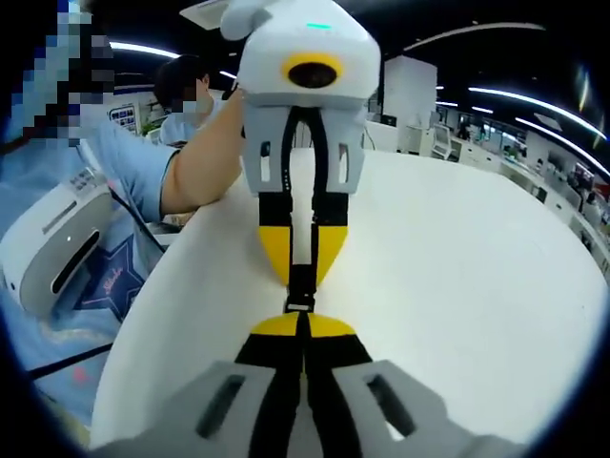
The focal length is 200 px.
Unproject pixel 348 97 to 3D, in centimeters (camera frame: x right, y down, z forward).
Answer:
(2.4, -6.9, 8.9)

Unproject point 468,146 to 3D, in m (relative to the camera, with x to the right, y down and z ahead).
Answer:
(2.057, -1.019, 1.743)

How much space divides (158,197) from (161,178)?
1.08 inches

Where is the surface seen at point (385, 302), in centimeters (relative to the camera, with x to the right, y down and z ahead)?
(6.2, 5.7, 13.8)

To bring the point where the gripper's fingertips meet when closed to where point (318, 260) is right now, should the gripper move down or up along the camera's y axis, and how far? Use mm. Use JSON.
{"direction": "up", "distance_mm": 34}

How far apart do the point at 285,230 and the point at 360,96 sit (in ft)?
0.302

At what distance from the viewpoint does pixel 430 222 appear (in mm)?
234

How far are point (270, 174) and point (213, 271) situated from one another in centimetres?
10.4

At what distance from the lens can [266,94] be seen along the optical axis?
89mm

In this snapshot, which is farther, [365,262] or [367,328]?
[365,262]

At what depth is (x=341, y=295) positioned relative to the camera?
14.7cm

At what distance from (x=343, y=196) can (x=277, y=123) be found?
0.208 feet

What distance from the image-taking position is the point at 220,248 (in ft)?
0.636

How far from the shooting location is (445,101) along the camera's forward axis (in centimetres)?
323.4

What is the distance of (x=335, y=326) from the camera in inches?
3.50

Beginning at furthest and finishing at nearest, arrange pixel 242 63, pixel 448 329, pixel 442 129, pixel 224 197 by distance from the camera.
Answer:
pixel 442 129 → pixel 224 197 → pixel 448 329 → pixel 242 63

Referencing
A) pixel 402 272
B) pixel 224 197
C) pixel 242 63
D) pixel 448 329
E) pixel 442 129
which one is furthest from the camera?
pixel 442 129

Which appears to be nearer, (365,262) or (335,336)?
(335,336)

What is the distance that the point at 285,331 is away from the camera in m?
0.085

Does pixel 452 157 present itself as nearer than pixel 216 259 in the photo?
No

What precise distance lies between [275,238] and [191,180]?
0.597 feet

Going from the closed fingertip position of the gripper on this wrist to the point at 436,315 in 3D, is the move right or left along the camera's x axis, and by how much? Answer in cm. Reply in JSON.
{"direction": "right", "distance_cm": 9.1}

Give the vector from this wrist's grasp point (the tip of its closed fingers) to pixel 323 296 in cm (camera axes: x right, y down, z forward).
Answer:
(0.4, -0.4, 1.9)

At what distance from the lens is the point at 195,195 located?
251 millimetres

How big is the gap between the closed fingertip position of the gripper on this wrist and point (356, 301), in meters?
0.032

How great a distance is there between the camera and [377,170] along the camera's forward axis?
1.368ft

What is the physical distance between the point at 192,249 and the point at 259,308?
0.109 metres
